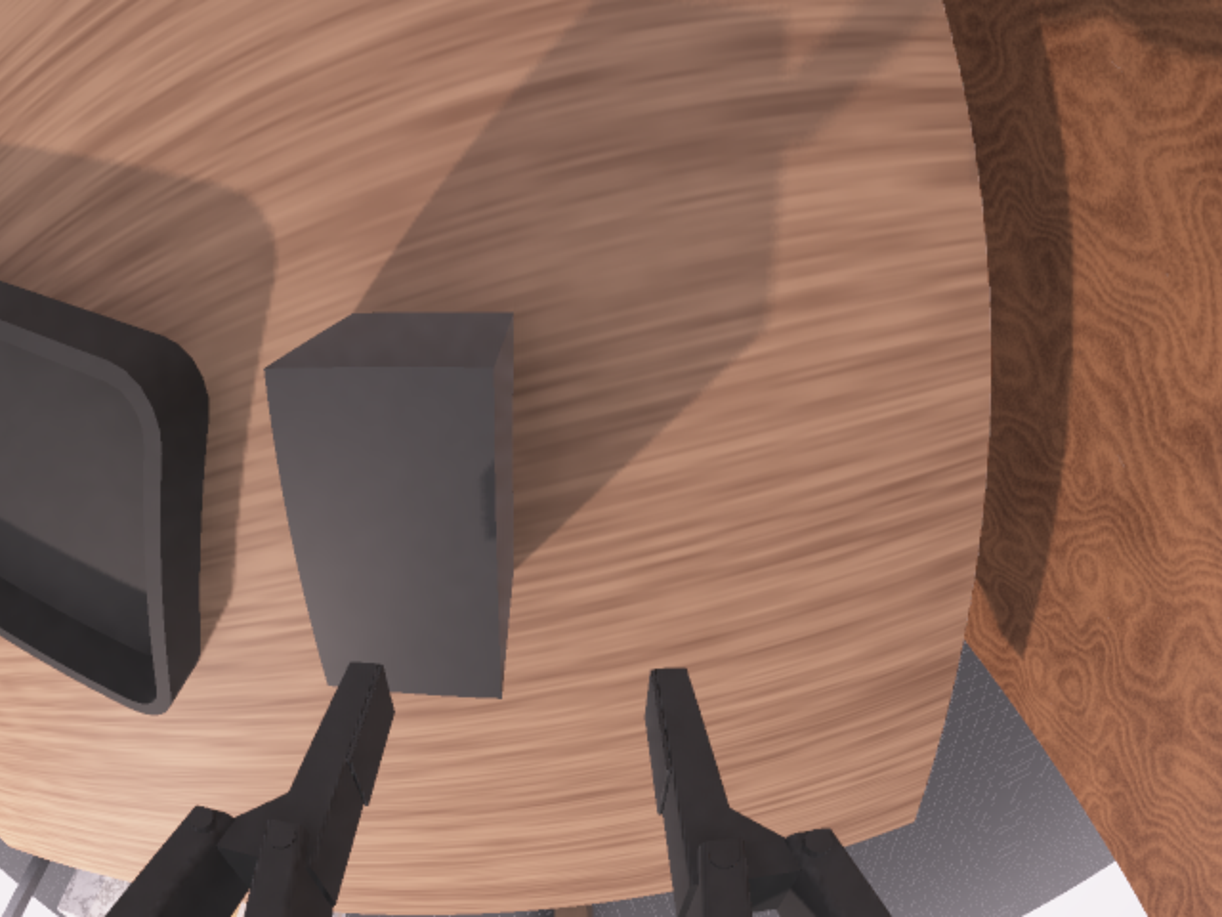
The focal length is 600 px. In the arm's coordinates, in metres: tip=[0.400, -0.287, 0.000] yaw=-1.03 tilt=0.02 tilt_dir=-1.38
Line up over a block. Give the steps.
Block: at (403, 493)
Where the gripper would land: (529, 506)
Error right in the image ≈ -0.024 m
Error up in the image ≈ 0.036 m
Image right, in the arm's axes = (cos(yaw), sin(yaw)) = (cos(-1.03), sin(-1.03)) = (0.515, -0.857)
Image up, in the arm's axes = (-sin(yaw), cos(yaw)) = (0.857, 0.515)
Move = error right × image right + error up × image up = -0.024 × (0.515, -0.857) + 0.036 × (0.857, 0.515) = (0.018, 0.039) m
New position = tip + move = (0.400, -0.287) + (0.018, 0.039) = (0.418, -0.248) m
Distance to move = √(0.018² + 0.039²) = 0.043 m
Lined up before the move (within 0.02 m)? 0.043 ≥ 0.02, so no
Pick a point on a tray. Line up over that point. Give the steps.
Tray: at (35, 469)
Where the gripper would land: (529, 506)
Error right in the image ≈ -0.207 m
Error up in the image ≈ 0.016 m
Image right, in the arm's axes = (cos(yaw), sin(yaw)) = (cos(-1.03), sin(-1.03)) = (0.515, -0.857)
Image up, in the arm's axes = (-sin(yaw), cos(yaw)) = (0.857, 0.515)
Move = error right × image right + error up × image up = -0.207 × (0.515, -0.857) + 0.016 × (0.857, 0.515) = (-0.093, 0.186) m
New position = tip + move = (0.400, -0.287) + (-0.093, 0.186) = (0.307, -0.101) m
Distance to move = √((-0.093)² + 0.186²) = 0.208 m
Lined up before the move (within 0.02 m)? 0.208 ≥ 0.02, so no
